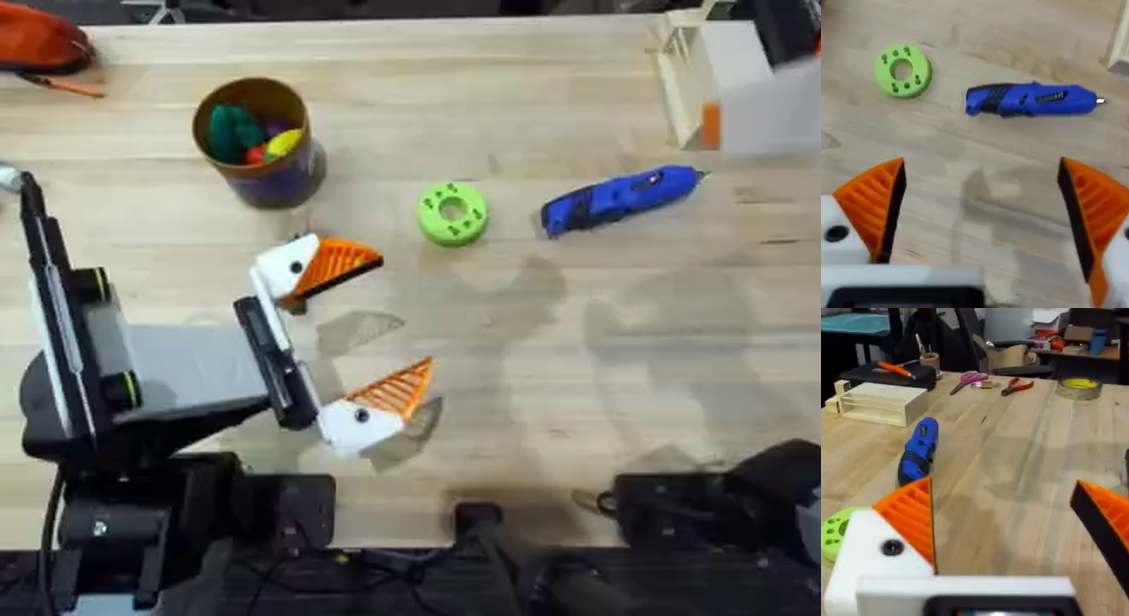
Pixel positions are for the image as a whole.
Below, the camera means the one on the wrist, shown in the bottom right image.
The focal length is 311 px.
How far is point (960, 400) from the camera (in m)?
0.81
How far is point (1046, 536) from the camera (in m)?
0.40
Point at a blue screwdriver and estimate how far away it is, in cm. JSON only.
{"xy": [918, 448], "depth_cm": 52.8}
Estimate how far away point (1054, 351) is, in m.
1.87
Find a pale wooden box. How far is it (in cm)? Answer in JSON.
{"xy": [879, 402], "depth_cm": 71.4}
